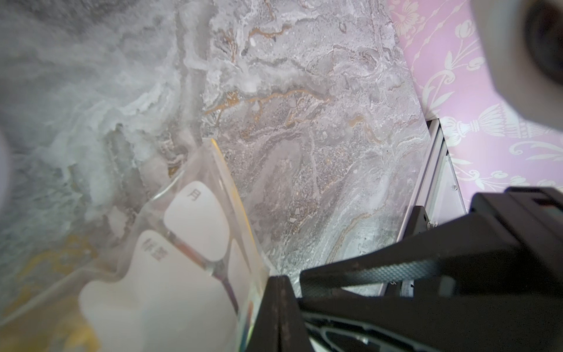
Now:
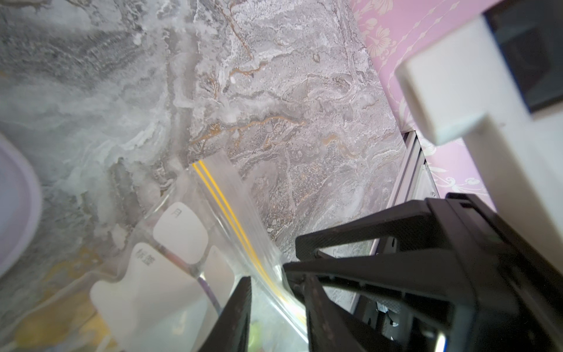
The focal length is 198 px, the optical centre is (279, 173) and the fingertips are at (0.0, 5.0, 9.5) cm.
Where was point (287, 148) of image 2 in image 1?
[312, 128]
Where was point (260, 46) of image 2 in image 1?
[283, 5]
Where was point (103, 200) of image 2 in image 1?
[97, 175]
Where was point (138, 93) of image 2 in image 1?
[140, 45]
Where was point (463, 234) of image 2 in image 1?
out of view
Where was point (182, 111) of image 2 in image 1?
[194, 73]
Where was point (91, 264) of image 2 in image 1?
[83, 256]
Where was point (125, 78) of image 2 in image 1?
[124, 24]
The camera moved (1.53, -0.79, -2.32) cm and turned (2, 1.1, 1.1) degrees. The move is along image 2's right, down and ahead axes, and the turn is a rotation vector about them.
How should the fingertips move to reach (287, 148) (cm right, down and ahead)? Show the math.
Match in image 1: (312, 128)
Lens distortion: small
Without the rotation = (312, 128) rotated by (-2, -1.1, -1.1) degrees = (307, 135)
Parallax in x = 307 − 287 = 20 px
Pixels from centre = 307 − 279 = 28 px
Depth = (focal length × move right − pixels from centre × move ahead) ÷ parallax = (198 × 1.53 − 28 × (-2.32)) ÷ 20 = (302.94 − (-64.96)) ÷ 20 = 367.9 ÷ 20 = 18.4 cm
Right of the camera ≈ 0.8 cm
Down from the camera ≈ -2.1 cm
From the fingertips = (right, down, depth) − fingertips = (0.8, -2.1, 18.4) − (0.0, 5.0, 9.5) = (0.8, -7.1, 8.9) cm
If I closed now, would that point be between the fingertips? no
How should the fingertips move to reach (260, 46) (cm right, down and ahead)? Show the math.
Match in image 1: (283, 5)
Lens distortion: small
Without the rotation = (283, 5) rotated by (-2, -1.1, -1.1) degrees = (276, 17)
Parallax in y = 17 − 46 = -29 px
Pixels from centre = 17 − 173 = -156 px
Depth = (focal length × move down − pixels from centre × move ahead) ÷ parallax = (198 × (-0.79) − (-156) × (-2.32)) ÷ (-29) = (-156.42 − 361.92) ÷ (-29) = -518.34 ÷ (-29) = 17.9 cm
Right of the camera ≈ -1.7 cm
Down from the camera ≈ -10.8 cm
From the fingertips = (right, down, depth) − fingertips = (-1.7, -10.8, 17.9) − (0.0, 5.0, 9.5) = (-1.7, -15.8, 8.4) cm
If I closed now, would that point be between the fingertips? no
